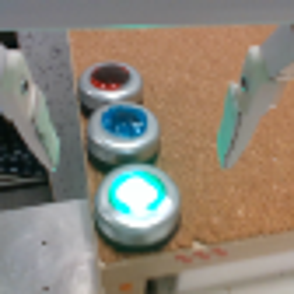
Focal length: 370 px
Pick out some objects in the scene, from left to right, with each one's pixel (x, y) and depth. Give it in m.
1. black keyboard: [19, 166], 1.795 m
2. silver round push button: [106, 82], 0.382 m
3. silver round push button: [117, 134], 0.329 m
4. silver round push button: [134, 204], 0.281 m

